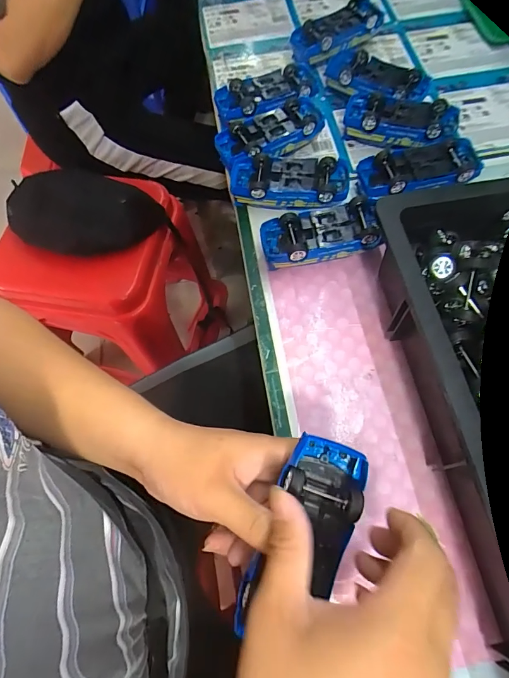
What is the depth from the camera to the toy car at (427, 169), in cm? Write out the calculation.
Opposite edges: (357, 183), (481, 160)
True size across the view ≈ 14.5 cm
Size in pixels = sqrt((481 - 357)^2 + (183 - 160)^2) = 126 px
Focal length ≈ 390 px
Depth = focal length * true size / size in pixels = 390 * 14.5 / 126 = 44.9 cm
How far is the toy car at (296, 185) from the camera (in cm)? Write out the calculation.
Opposite edges: (228, 179), (349, 185)
True size across the view ≈ 13.6 cm
Size in pixels = sqrt((349 - 228)^2 + (185 - 179)^2) = 121 px
Depth = focal length * true size / size in pixels = 390 * 13.6 / 121 = 43.8 cm
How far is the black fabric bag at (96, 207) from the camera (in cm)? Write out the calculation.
Opposite edges: (6, 212), (166, 213)
True size across the view ≈ 27.7 cm
Size in pixels = sqrt((166 - 6)^2 + (213 - 212)^2) = 160 px
Depth = focal length * true size / size in pixels = 390 * 27.7 / 160 = 67.5 cm
